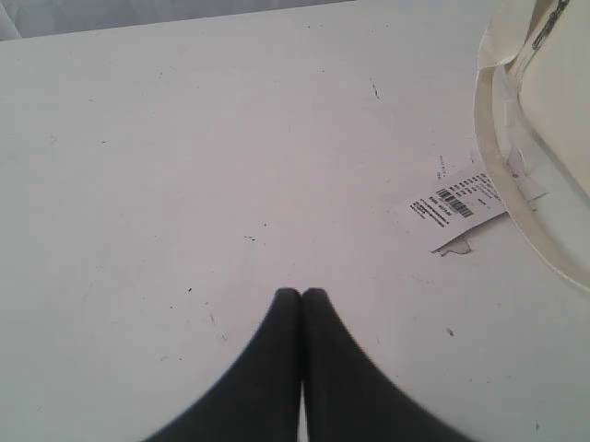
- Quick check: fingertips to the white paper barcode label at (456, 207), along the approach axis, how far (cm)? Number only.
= 20.5
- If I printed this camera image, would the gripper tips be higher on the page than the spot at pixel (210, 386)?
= yes
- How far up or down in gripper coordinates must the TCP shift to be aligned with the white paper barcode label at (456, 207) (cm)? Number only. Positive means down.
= 4.8
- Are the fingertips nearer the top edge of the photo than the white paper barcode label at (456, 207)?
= no
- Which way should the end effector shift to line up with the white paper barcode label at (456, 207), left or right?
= right
